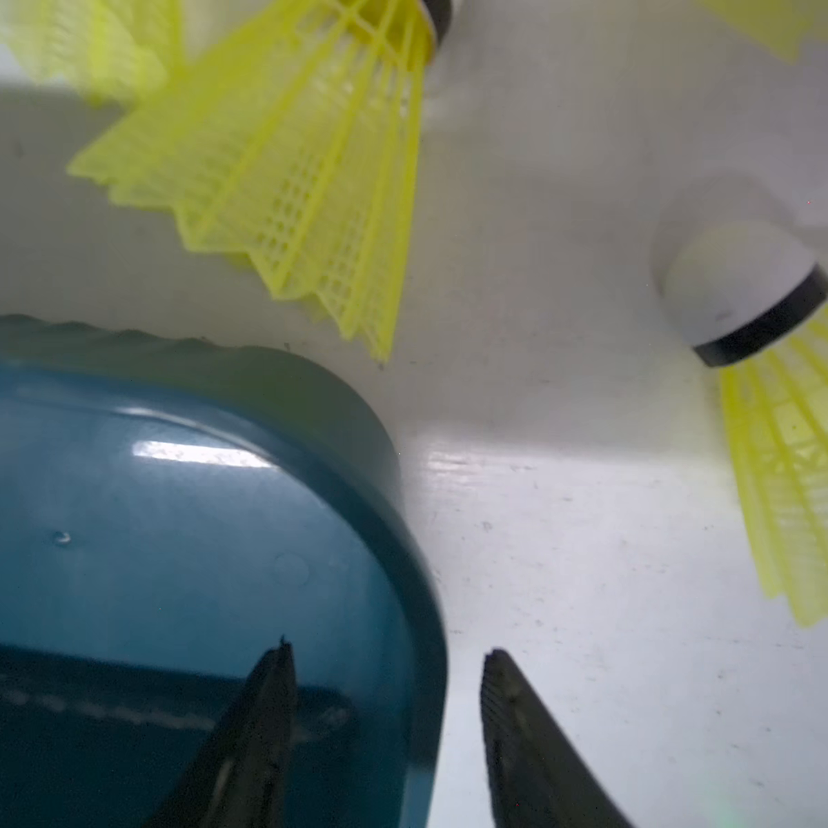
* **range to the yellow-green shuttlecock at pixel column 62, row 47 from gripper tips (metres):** 0.15
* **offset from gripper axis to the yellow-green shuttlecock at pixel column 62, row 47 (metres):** left: 0.07, up: 0.11
